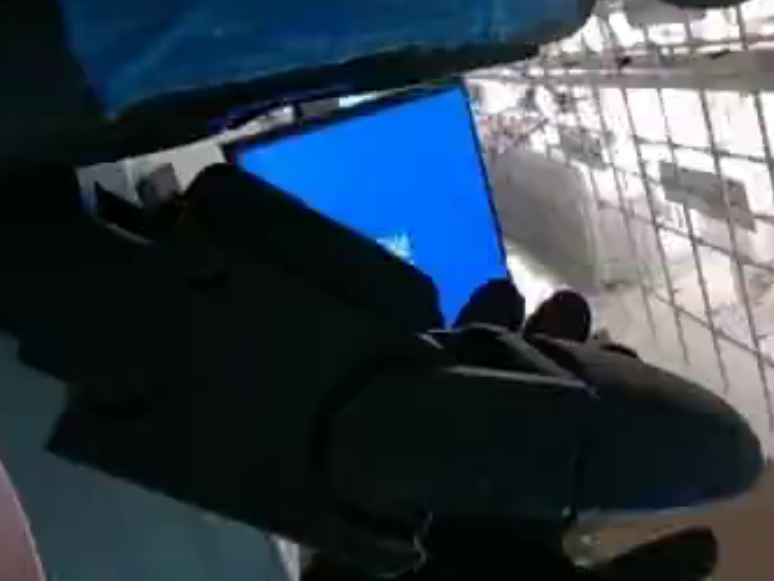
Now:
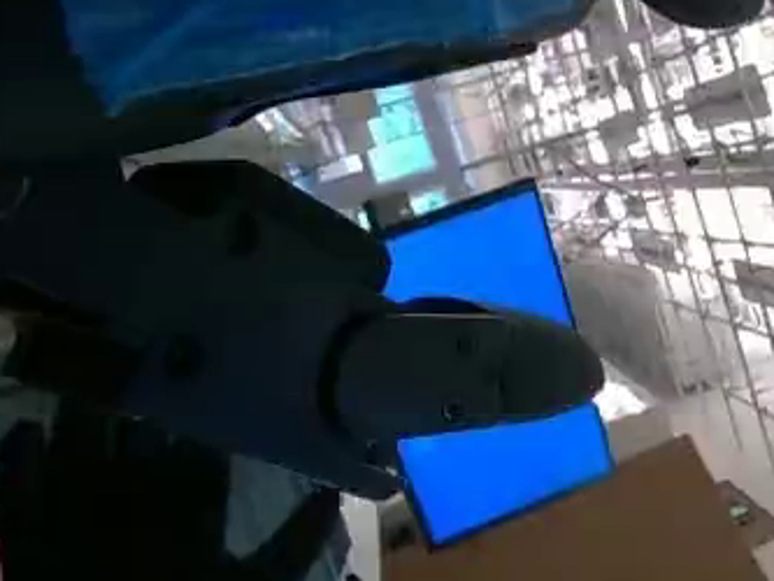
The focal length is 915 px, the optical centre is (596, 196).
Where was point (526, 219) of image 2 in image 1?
[453, 117]
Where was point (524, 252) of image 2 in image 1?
[448, 149]
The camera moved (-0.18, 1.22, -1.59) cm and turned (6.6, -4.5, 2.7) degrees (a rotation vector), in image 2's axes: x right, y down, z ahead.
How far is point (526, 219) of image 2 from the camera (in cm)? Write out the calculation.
In image 1: (453, 117)
Lens distortion: small
Without the rotation = (453, 117) rotated by (-6.6, 4.5, -2.7) degrees = (525, 228)
Shift in y = 228 - 219 = 9 px, too small to triangulate
Estimated depth ~ 154.6 cm
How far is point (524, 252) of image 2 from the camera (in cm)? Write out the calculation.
In image 1: (448, 149)
Lens distortion: small
Without the rotation = (448, 149) rotated by (-6.6, 4.5, -2.7) degrees = (521, 260)
Shift in y = 260 - 252 = 8 px, too small to triangulate
Estimated depth ~ 154.8 cm
